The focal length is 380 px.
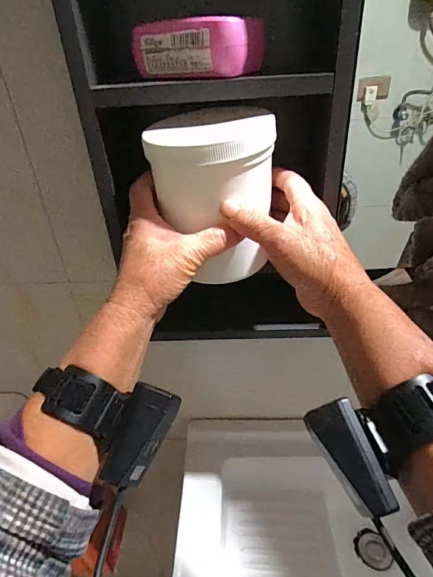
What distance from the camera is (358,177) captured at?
1.624 meters

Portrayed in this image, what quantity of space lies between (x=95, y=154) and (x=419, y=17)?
4.571ft

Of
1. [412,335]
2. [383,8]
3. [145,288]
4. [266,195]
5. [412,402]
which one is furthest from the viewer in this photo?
[383,8]

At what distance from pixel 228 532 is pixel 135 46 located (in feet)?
2.276

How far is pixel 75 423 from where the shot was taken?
0.852 feet

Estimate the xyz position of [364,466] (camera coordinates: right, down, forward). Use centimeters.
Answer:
(9.1, 11.0, 23.2)

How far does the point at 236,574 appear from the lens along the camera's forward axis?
0.576 meters

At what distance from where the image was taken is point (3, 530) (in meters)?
0.218

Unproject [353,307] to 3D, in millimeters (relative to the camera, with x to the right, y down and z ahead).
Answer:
(96, 13, 264)

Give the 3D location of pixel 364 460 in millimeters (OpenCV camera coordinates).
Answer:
(91, 106, 233)

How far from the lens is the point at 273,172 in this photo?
0.354 metres

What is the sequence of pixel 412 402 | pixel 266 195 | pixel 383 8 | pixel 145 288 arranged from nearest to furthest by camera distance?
pixel 412 402, pixel 145 288, pixel 266 195, pixel 383 8

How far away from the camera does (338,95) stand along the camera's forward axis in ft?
1.010

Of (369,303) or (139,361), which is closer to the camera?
(369,303)

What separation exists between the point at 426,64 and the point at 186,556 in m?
1.576

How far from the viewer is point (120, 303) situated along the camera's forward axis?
0.296 m

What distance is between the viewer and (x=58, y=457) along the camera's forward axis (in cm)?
25.3

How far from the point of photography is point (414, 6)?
1223 millimetres

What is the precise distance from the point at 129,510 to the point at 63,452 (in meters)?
0.827

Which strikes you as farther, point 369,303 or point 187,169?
point 187,169

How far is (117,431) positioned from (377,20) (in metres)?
1.761

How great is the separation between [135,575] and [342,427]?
2.956 ft

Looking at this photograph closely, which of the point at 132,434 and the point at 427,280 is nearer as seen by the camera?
the point at 132,434
